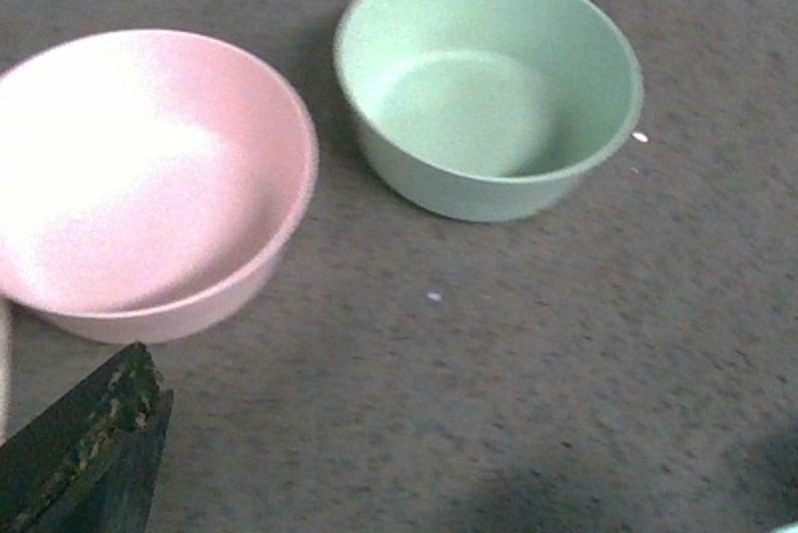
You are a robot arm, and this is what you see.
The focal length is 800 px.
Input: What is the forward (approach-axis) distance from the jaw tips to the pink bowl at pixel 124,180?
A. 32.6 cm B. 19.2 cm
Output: B
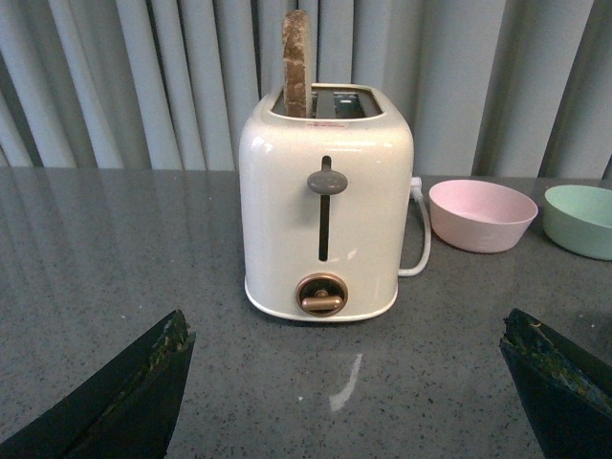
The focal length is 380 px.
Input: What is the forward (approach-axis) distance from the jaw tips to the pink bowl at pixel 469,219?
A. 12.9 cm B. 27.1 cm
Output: B
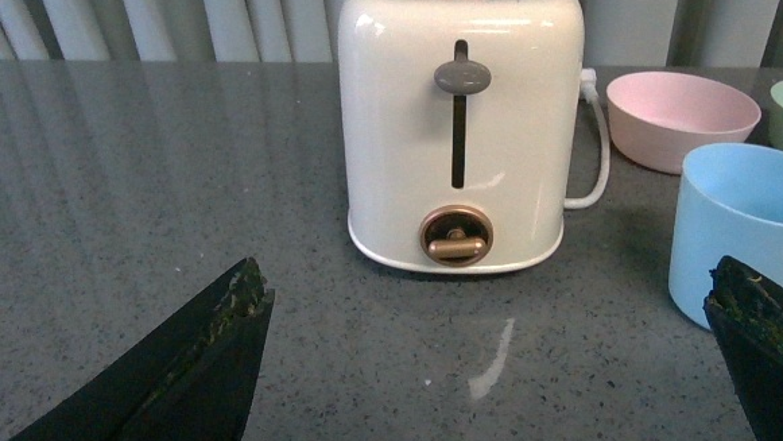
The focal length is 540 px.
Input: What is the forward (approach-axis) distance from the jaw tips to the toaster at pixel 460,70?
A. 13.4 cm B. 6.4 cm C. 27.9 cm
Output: A
